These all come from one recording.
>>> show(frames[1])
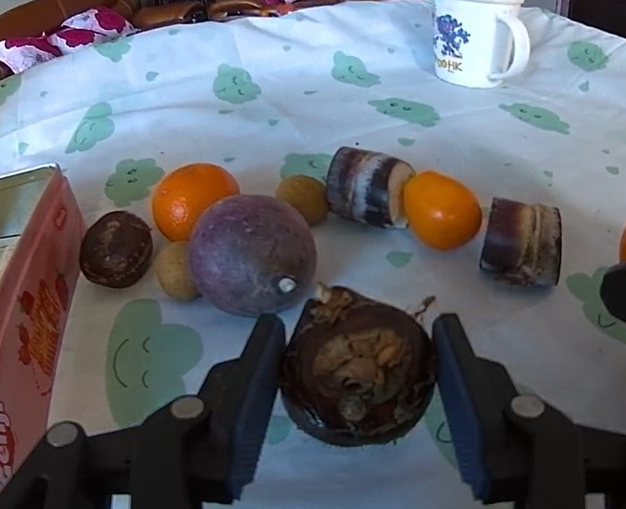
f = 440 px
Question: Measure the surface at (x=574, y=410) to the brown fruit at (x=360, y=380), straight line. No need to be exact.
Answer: about 9 cm

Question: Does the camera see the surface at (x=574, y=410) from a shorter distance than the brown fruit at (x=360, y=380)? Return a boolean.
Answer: false

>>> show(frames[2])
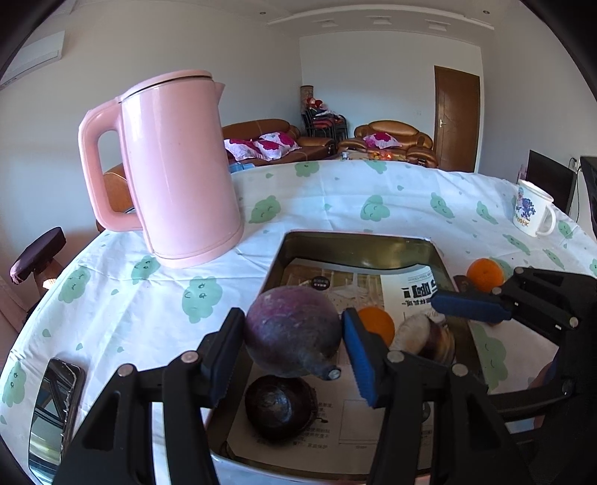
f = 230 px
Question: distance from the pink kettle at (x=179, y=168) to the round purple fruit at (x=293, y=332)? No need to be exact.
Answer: about 21 cm

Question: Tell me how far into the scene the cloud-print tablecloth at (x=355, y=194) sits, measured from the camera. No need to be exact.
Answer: about 36 cm

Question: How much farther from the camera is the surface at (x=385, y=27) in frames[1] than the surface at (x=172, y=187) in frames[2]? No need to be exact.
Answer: 21 cm

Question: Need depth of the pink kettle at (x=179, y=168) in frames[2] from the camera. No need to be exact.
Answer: about 21 cm

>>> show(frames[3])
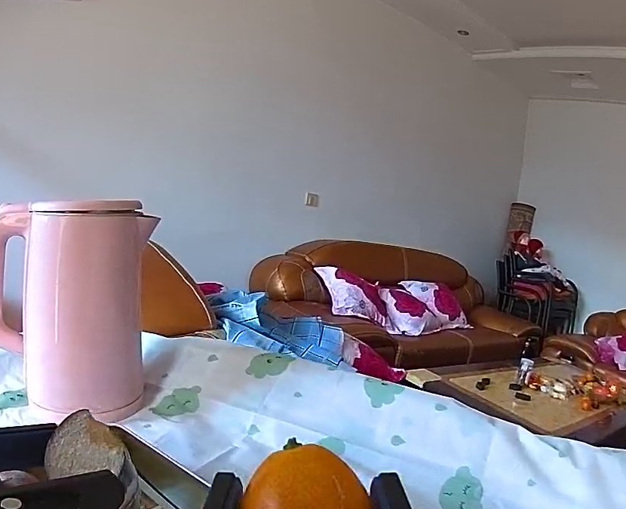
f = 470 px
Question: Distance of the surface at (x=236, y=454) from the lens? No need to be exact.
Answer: about 40 cm

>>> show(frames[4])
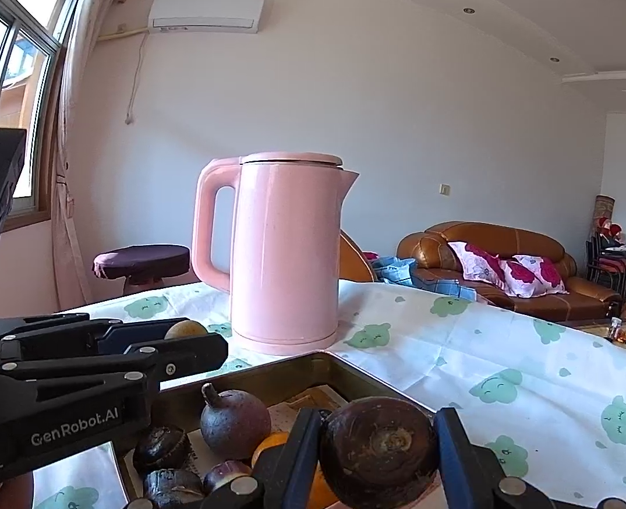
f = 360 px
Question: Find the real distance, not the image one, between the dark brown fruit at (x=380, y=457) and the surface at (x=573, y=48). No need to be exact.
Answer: about 396 cm

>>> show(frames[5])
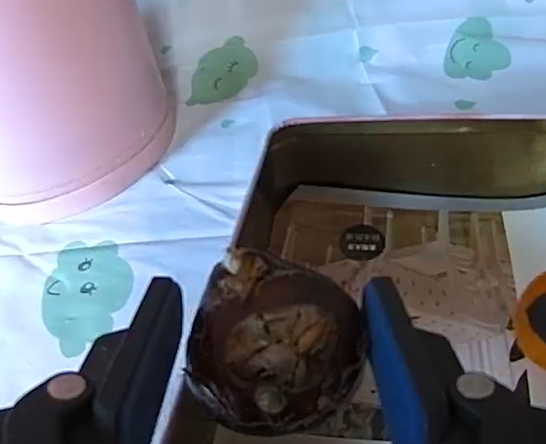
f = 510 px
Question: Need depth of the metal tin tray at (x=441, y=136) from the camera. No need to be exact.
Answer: about 19 cm

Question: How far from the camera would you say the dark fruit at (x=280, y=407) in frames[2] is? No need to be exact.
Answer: about 10 cm

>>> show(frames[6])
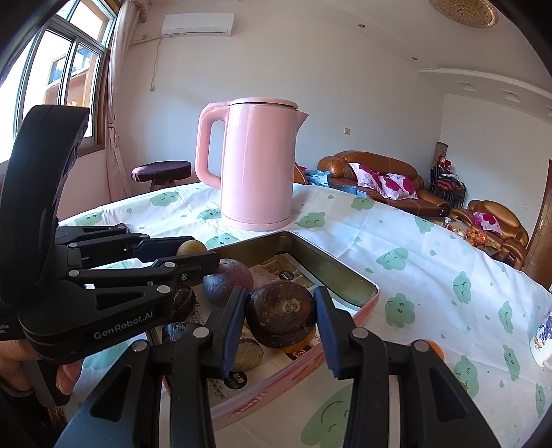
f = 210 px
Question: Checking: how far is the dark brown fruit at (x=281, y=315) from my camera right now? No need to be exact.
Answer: about 10 cm

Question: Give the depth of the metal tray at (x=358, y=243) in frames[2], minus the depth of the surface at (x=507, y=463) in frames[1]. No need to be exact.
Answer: 15 cm

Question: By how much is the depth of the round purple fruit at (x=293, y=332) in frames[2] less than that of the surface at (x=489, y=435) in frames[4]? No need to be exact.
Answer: 15 cm

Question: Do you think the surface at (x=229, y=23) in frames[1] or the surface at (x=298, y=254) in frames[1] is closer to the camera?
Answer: the surface at (x=298, y=254) in frames[1]

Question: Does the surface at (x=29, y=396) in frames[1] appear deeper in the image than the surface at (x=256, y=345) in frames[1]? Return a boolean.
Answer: true

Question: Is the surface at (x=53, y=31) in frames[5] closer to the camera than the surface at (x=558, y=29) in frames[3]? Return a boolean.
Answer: true

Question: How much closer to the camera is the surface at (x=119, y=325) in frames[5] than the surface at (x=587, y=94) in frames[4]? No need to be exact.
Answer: 288 cm

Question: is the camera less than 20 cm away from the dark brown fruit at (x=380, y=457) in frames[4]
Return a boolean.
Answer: true

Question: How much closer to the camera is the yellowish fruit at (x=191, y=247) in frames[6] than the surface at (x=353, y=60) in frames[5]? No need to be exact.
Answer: 17 cm

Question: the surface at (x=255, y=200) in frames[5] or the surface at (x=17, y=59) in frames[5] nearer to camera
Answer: the surface at (x=255, y=200) in frames[5]

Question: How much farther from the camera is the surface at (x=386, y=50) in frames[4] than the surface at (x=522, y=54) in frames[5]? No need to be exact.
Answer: 222 cm

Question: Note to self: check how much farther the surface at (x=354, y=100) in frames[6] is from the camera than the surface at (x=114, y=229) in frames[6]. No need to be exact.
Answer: about 222 cm

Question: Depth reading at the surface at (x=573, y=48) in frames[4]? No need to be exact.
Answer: about 238 cm

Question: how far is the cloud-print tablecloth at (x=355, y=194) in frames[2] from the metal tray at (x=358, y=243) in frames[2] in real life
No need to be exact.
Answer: about 17 cm

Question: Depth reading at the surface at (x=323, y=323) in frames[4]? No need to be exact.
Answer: about 42 cm

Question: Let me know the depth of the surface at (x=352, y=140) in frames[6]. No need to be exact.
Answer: about 263 cm

